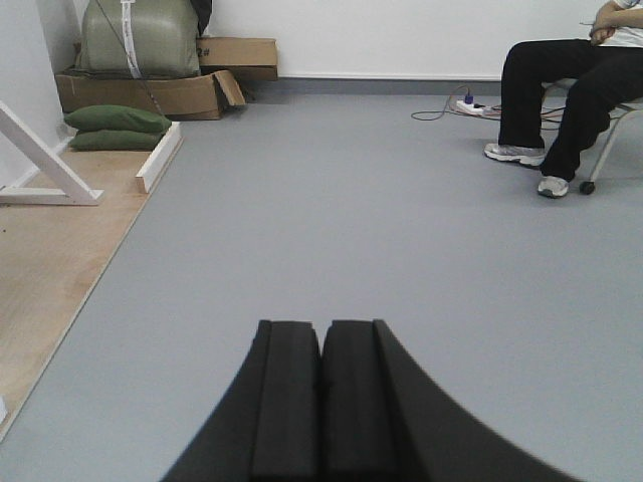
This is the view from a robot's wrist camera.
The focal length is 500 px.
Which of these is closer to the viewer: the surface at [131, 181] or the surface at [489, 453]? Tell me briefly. the surface at [489, 453]
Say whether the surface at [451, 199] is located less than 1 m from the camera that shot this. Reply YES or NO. NO
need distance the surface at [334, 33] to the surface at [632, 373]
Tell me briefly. That's roughly 2.60 m.
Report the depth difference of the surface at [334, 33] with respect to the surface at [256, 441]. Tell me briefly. 3.11 m.
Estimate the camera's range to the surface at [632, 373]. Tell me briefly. Roughly 1.30 m from the viewpoint.
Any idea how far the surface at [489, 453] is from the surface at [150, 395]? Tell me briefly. I'd say 1.27 m.
